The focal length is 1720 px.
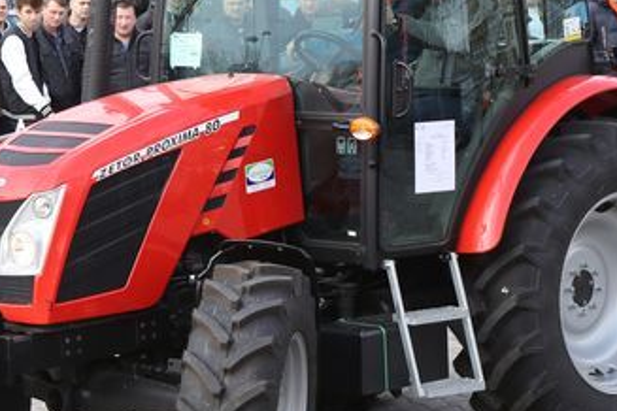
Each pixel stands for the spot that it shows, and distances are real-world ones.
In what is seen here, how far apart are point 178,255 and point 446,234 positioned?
128 cm

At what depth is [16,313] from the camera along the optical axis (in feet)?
21.0

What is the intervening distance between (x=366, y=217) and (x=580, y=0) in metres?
1.85

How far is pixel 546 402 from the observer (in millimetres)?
7437

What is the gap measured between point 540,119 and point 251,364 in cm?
209

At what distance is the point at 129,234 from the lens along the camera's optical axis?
6494 millimetres

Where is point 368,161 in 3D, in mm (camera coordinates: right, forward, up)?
(244, 6996, 180)

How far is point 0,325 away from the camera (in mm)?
6405

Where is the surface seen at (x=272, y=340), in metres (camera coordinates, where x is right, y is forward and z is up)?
(-0.13, 6.25, -0.49)

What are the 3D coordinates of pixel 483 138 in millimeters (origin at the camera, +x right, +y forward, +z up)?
(755, 7473, 289)

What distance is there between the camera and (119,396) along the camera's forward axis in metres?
6.65

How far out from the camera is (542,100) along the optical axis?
7773 mm

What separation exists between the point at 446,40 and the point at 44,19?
22.6 ft

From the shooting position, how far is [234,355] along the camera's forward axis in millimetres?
6183

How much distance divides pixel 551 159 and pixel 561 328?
758 millimetres

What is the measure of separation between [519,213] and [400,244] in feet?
1.96

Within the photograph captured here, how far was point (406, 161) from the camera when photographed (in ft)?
23.4

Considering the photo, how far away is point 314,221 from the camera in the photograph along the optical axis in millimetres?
7190
